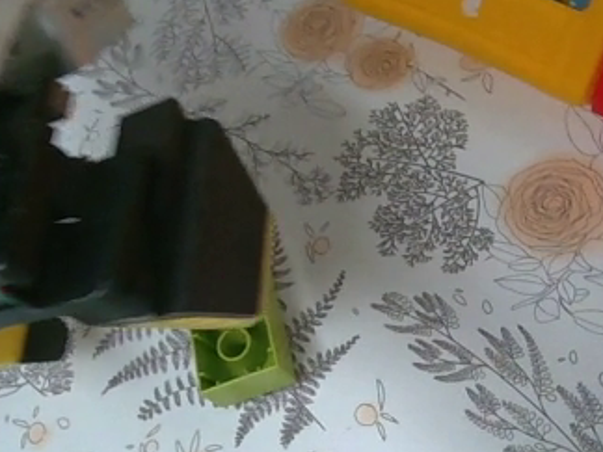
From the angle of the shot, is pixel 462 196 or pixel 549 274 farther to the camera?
pixel 462 196

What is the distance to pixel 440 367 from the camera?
254mm

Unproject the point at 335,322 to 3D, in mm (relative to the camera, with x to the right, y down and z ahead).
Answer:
(13, 37, 277)

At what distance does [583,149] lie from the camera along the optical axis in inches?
10.89

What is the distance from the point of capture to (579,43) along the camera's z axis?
0.248m

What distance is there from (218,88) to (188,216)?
182 mm

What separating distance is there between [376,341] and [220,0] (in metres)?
0.209

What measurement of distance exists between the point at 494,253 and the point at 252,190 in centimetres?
10.2

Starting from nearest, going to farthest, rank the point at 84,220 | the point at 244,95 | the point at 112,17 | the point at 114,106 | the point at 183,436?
the point at 84,220
the point at 112,17
the point at 183,436
the point at 244,95
the point at 114,106

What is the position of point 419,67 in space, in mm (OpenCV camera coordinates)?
(51, -67, 322)

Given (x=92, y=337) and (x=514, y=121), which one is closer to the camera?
(x=514, y=121)

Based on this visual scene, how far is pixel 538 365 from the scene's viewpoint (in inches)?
9.57

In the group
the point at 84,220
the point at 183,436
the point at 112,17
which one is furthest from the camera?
the point at 183,436

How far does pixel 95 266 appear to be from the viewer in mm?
168

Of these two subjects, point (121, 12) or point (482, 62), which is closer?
point (121, 12)

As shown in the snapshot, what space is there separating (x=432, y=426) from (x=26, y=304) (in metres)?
0.143

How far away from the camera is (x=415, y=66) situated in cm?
32.3

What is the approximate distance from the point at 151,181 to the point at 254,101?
166 mm

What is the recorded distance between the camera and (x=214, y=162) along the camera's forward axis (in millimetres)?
199

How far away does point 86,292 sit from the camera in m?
0.164

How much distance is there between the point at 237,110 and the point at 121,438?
15.7 centimetres

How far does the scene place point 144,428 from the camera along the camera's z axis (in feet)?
0.929

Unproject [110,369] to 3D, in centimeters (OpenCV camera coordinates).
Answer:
(-8.0, 6.0, 30.2)
